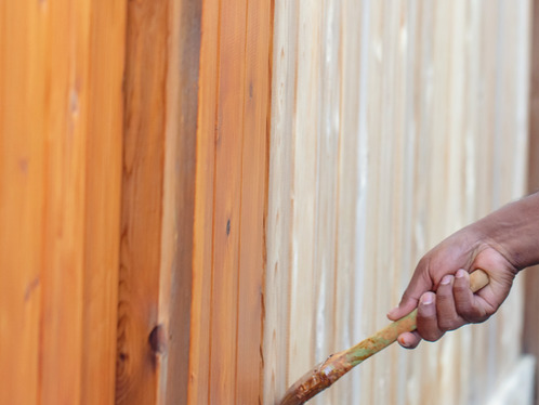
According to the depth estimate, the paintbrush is 1.41m from the camera.
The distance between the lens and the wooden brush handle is 1.43m.
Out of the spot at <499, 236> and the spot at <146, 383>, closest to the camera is the spot at <146, 383>.
